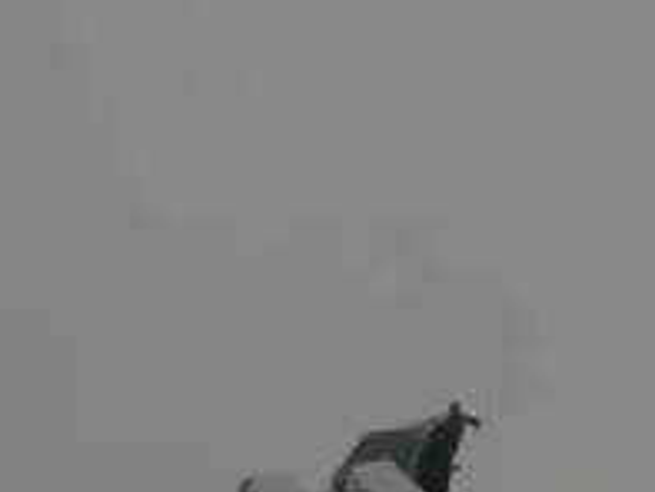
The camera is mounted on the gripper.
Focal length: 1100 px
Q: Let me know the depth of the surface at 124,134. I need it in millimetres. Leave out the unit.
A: 614
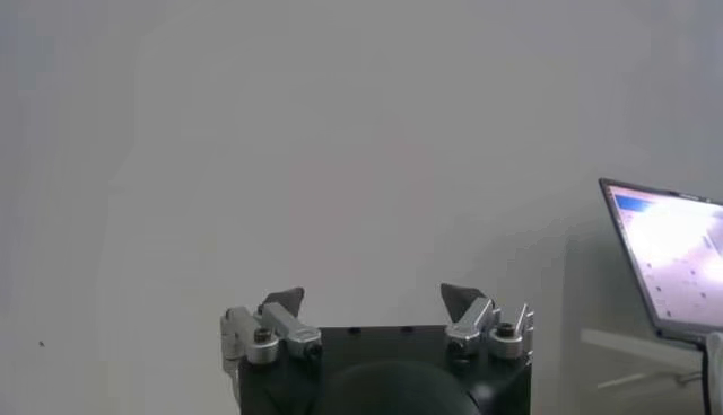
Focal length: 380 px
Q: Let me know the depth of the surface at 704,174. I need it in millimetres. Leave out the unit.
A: 746
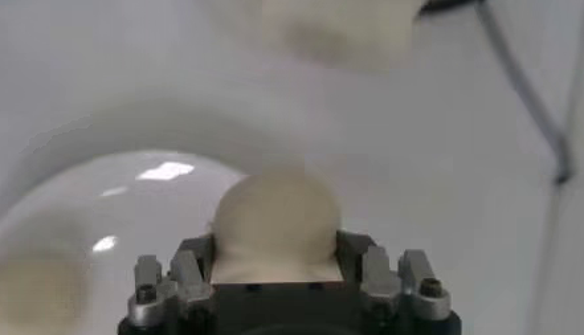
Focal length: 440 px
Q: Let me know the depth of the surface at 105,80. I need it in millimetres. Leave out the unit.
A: 386
